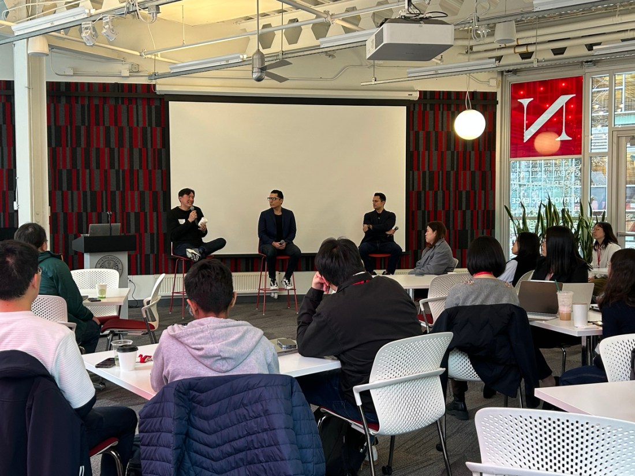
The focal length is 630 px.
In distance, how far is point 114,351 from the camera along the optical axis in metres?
2.79

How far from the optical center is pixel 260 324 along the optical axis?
705 cm

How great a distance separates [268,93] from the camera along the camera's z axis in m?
8.78

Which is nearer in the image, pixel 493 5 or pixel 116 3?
pixel 116 3

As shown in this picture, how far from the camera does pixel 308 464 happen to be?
1.84 m

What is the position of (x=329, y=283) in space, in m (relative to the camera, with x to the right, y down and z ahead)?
(0.06, 0.21, 2.93)

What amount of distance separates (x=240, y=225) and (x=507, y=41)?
4192 millimetres

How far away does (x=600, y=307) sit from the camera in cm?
315

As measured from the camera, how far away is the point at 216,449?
186cm

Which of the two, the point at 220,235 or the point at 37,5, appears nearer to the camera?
the point at 37,5

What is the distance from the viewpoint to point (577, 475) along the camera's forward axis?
1523 millimetres

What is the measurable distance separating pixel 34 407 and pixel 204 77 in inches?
291

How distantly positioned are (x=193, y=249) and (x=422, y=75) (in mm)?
3517

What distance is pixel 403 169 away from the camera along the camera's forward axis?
29.9 feet

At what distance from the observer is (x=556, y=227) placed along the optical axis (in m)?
4.21

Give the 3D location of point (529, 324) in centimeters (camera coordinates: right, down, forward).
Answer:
(115, 47, 342)

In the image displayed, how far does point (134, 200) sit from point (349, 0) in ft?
12.9

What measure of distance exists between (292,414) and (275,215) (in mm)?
6545

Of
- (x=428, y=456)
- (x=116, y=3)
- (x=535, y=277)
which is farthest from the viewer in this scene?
(x=116, y=3)

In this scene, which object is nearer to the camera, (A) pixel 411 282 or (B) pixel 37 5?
(A) pixel 411 282

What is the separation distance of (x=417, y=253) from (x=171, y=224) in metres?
3.68

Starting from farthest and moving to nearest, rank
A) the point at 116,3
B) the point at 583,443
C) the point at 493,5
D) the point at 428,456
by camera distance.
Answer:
the point at 493,5, the point at 116,3, the point at 428,456, the point at 583,443

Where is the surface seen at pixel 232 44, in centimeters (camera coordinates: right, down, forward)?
(-120, -273, 890)
